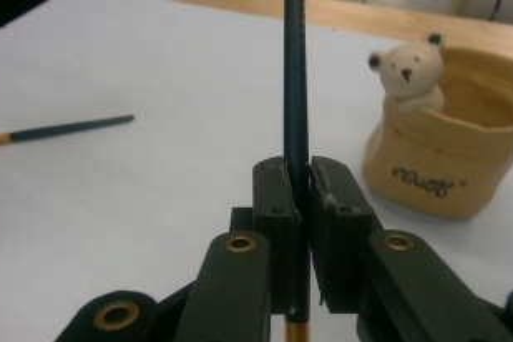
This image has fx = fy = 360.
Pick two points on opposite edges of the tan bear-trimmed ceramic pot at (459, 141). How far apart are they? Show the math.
Actual span ≈ 9.7 cm
Opposite edges: (417, 210), (472, 48)
Span in pixels = √((472 − 417)² + (210 − 48)²) = 171 px
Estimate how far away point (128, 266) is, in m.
0.230
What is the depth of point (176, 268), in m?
0.226
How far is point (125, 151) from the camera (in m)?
0.295
